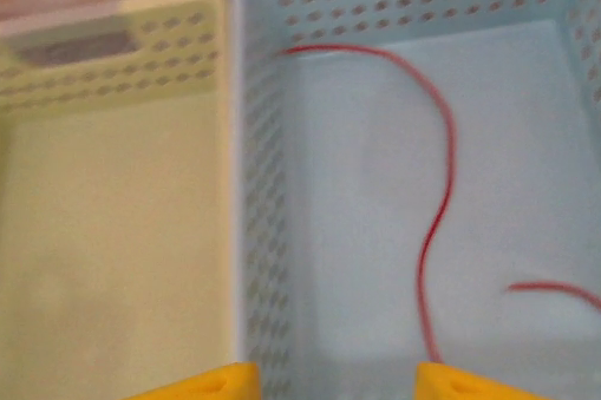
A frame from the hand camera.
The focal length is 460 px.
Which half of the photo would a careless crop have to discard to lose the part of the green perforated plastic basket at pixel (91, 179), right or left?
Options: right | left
left
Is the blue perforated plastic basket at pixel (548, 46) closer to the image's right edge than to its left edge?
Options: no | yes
yes
